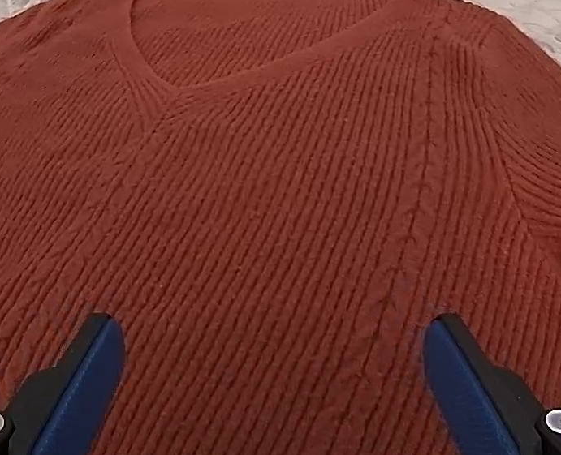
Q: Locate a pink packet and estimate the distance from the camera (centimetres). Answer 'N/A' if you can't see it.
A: N/A
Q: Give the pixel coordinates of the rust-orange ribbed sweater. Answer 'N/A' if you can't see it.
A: <258, 217>
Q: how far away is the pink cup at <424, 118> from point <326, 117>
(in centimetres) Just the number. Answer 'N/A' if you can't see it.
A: N/A
